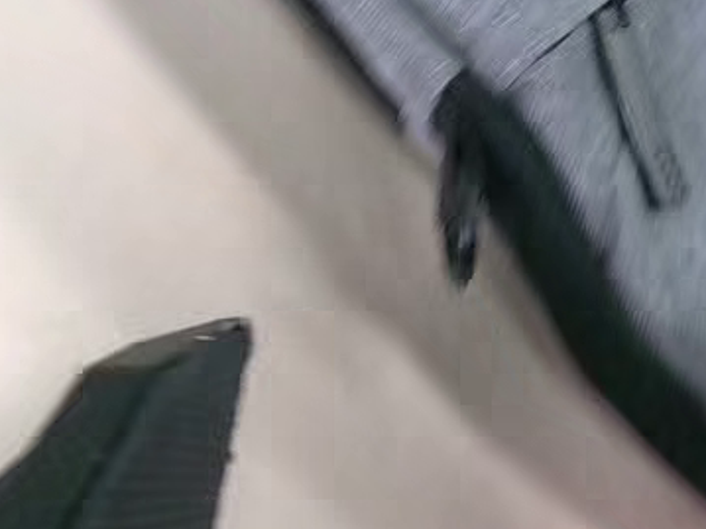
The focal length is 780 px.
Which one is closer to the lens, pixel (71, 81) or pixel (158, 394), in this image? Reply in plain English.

It's pixel (158, 394).

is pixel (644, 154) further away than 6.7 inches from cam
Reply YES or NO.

NO

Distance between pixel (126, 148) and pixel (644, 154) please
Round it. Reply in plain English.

Around 4 inches.

